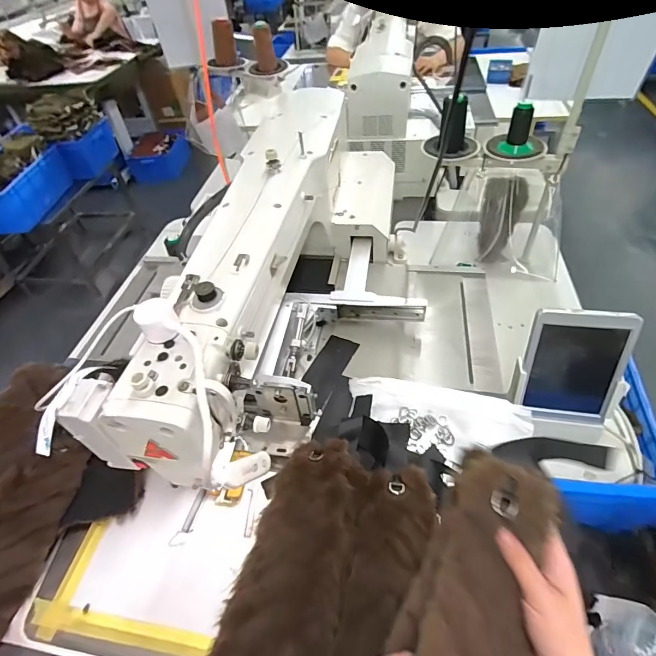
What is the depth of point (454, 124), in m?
0.813
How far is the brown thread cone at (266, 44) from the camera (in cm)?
110.6
